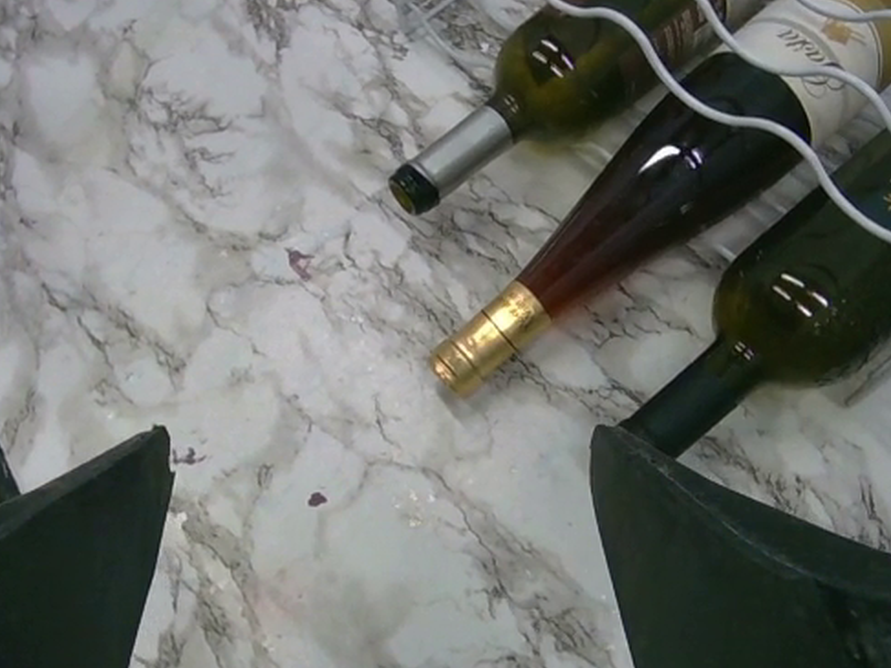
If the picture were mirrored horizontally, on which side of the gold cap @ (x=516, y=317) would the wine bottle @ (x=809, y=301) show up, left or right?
left
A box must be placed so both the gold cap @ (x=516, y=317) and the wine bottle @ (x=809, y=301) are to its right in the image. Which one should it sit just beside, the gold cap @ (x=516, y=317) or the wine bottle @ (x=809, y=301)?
the gold cap
